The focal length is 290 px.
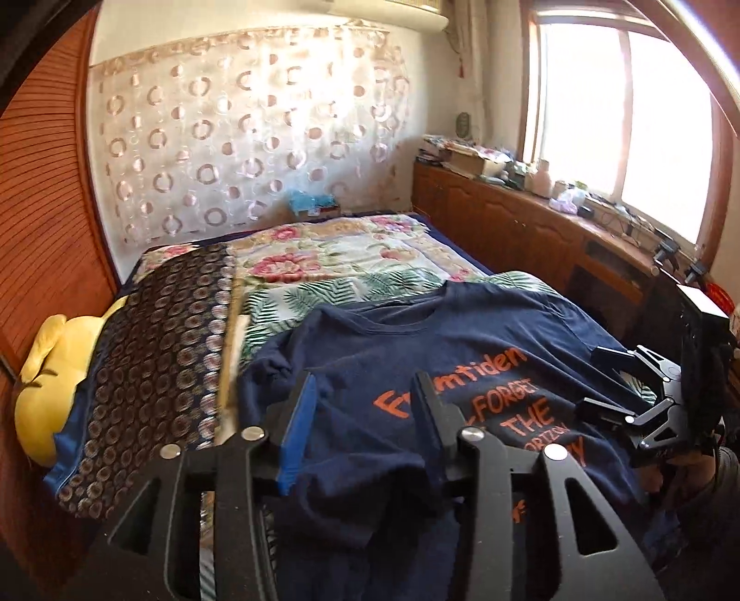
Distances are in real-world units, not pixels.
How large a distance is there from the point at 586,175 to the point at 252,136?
2.09 metres

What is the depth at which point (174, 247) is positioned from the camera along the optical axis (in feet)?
3.54

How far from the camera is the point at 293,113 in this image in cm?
148.2

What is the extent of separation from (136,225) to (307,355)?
1.95m

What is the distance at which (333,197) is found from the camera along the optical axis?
1909 millimetres

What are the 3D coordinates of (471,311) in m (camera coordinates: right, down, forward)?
(0.154, 0.001, 0.387)

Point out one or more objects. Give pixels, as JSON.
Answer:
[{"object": "yellow plush toy", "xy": [46, 379]}]

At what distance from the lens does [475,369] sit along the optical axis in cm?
30.1

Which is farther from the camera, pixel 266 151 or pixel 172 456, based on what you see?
pixel 266 151

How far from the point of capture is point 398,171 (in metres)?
1.98

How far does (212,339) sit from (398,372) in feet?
0.61

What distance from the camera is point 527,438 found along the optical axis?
0.22 metres

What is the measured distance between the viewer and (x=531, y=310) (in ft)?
1.30

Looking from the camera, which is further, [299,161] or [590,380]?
[299,161]

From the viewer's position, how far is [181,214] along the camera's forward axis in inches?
60.61

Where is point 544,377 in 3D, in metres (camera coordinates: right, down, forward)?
(0.216, 0.080, 0.286)

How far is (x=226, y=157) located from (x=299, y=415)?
6.285 ft

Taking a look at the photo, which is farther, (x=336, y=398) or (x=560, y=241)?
(x=560, y=241)
